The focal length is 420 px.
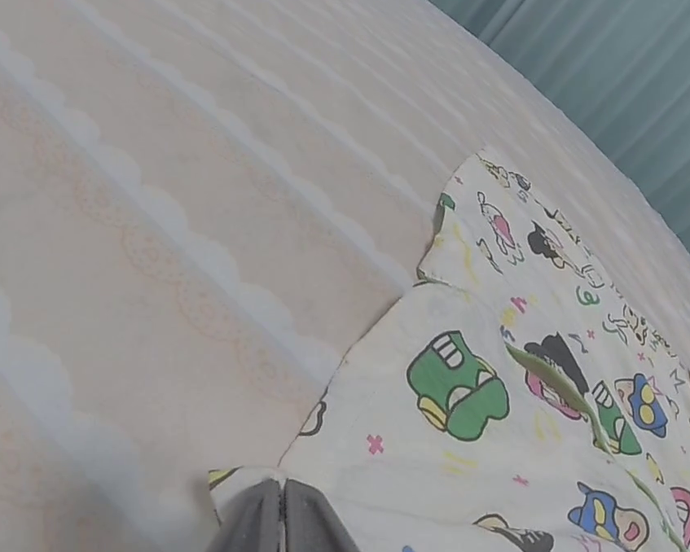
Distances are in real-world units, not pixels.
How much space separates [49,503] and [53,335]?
4.8cm

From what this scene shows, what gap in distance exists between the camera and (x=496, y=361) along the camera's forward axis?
19.5 centimetres

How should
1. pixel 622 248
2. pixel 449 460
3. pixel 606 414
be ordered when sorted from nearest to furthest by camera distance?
1. pixel 449 460
2. pixel 606 414
3. pixel 622 248

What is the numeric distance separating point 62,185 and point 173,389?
0.291 feet

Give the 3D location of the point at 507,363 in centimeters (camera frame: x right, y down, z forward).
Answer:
(8.3, 4.4, 21.0)

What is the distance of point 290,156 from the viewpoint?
226 mm

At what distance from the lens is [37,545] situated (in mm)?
73

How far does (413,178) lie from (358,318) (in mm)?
146

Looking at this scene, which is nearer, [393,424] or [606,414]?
[393,424]

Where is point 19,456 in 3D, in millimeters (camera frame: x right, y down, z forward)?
(-79, 46, 82)

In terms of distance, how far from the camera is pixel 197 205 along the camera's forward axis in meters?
0.17

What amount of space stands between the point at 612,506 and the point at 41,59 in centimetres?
37.8

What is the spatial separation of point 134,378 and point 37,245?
2.21 inches

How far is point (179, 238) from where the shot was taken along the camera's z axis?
152 millimetres

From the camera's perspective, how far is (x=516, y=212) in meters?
0.34

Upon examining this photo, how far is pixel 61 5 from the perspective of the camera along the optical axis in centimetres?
20.4

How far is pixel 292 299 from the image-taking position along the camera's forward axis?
165mm

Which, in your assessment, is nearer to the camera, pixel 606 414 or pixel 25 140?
pixel 25 140

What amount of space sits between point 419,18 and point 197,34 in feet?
2.31

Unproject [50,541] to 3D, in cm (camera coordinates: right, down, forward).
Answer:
(-6.7, 6.4, 7.5)

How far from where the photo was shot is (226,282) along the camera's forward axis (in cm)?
15.2

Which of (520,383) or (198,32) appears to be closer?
(520,383)

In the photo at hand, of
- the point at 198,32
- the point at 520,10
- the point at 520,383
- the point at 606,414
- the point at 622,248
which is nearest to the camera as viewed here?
the point at 520,383
